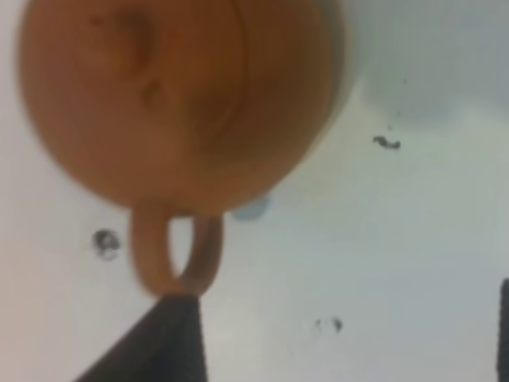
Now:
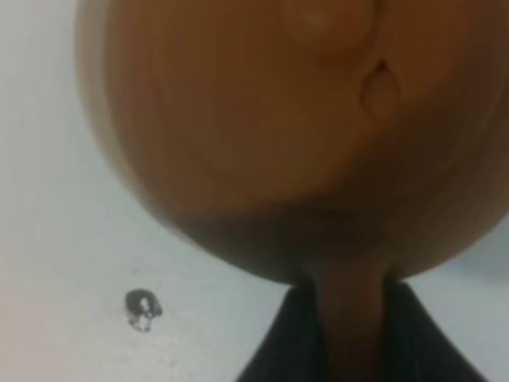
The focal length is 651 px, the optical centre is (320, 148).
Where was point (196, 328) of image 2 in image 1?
hidden
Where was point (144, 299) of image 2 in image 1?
[106, 237]
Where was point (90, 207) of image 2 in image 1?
[59, 172]
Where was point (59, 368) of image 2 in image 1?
[48, 291]
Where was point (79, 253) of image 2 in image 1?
[55, 206]
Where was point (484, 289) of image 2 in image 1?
[353, 216]
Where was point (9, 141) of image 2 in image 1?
out of view
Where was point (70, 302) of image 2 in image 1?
[51, 242]
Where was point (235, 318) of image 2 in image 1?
[171, 248]
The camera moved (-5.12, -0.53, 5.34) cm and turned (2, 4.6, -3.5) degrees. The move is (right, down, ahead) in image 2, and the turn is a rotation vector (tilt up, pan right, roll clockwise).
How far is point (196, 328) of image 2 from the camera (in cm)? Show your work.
In image 1: hidden, so can't triangulate
Depth by eye ≈ 17.4 cm
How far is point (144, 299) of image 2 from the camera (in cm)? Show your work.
In image 1: (106, 237)
Lens distortion: small
With the camera's turn undone = (106, 237) rotated by (-2, -4.6, 3.5) degrees = (39, 248)
Shift in x = 39 - 144 = -105 px
Pixels from centre = 39 - 320 = -281 px
Depth = (focal length · move right - pixels from centre · move ahead) / shift = (651 · (-5.12) - (-281) · 5.34) / (-105) = (-3333.12 - (-1500.54)) / (-105) = -1832.58 / (-105) = 17.5 cm
